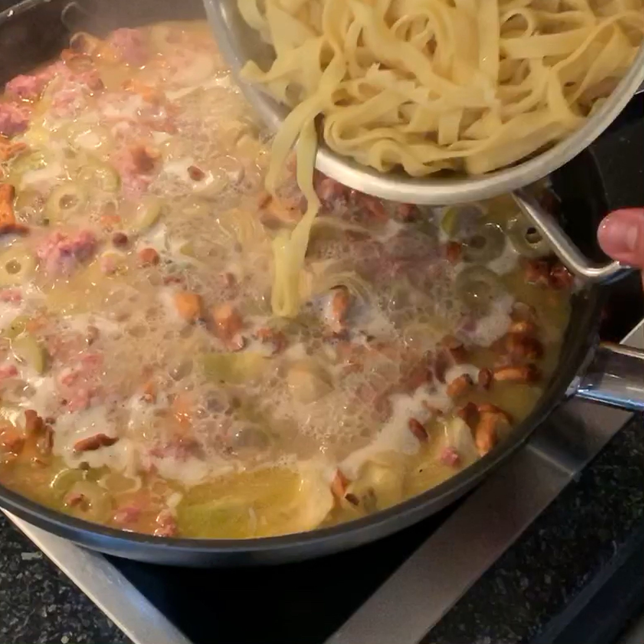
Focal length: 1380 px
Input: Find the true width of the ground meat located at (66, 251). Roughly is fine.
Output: 2 centimeters
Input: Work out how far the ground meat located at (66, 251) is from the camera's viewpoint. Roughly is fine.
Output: 52 centimeters
